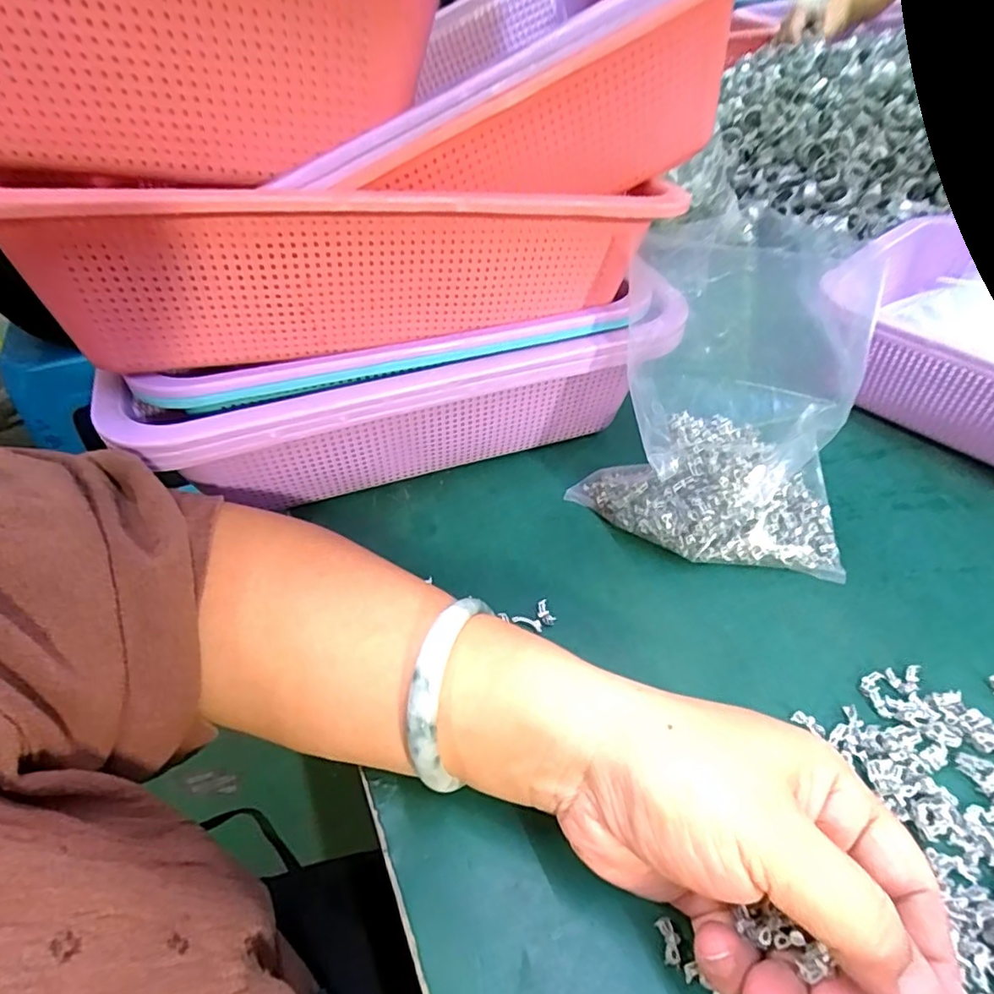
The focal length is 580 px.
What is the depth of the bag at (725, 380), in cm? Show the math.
Edges: (741, 234), (697, 563)
Physical size ≈ 17.9 cm
Size in pixels = √((741 − 697)² + (563 − 234)²) = 332 px
Depth = focal length × physical size / size in pixels = 580 × 17.9 / 332 = 31.3 cm
